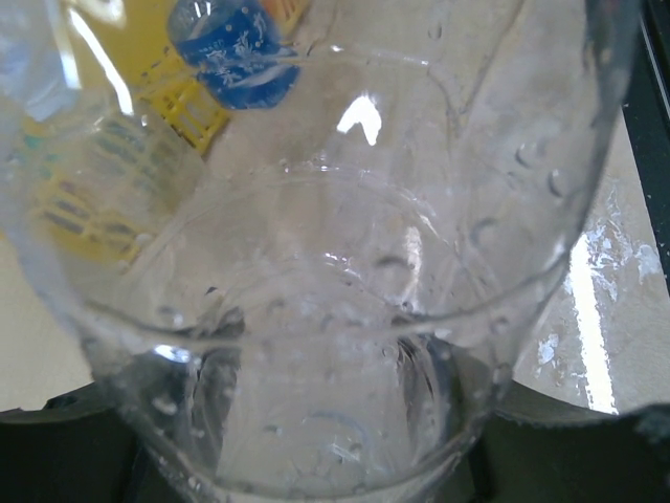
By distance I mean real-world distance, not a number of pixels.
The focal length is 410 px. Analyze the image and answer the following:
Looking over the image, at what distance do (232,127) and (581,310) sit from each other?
1.171 feet

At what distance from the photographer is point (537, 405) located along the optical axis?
0.237 ft

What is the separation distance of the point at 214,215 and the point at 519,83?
0.42 metres

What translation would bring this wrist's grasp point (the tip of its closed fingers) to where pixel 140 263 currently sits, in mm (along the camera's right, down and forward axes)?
(-245, -13, 363)

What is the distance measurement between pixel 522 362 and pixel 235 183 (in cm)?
43.3

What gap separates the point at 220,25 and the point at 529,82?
39.7cm

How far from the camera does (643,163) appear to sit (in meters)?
0.28

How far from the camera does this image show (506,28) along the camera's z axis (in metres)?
0.50

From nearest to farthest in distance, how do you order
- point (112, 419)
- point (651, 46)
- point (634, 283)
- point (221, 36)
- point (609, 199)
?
point (112, 419) → point (221, 36) → point (634, 283) → point (609, 199) → point (651, 46)

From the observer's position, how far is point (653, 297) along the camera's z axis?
25.0cm

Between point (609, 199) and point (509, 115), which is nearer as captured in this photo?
point (609, 199)

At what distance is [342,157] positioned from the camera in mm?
552

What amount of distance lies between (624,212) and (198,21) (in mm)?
297

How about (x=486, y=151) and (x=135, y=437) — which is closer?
(x=135, y=437)

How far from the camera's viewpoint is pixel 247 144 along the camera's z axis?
415mm

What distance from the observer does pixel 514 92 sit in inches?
19.21

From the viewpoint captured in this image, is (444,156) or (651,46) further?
(444,156)

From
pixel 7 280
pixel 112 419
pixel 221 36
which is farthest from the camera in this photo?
pixel 7 280

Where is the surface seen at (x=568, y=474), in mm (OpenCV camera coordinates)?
(26, 25, 46)

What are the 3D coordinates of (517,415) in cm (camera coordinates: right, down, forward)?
(2.7, 2.5, 6.3)

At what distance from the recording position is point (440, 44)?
521mm

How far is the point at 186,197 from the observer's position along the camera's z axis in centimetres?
54.3

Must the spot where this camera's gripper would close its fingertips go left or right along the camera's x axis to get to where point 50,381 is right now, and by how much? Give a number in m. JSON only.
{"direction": "left", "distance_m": 0.265}

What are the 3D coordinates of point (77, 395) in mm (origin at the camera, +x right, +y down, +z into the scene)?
(-49, 26, 76)

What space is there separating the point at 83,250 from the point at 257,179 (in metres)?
0.24

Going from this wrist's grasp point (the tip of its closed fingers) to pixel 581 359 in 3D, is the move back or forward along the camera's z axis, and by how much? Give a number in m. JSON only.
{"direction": "forward", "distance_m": 0.102}

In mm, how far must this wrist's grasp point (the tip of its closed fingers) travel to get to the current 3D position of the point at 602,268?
215
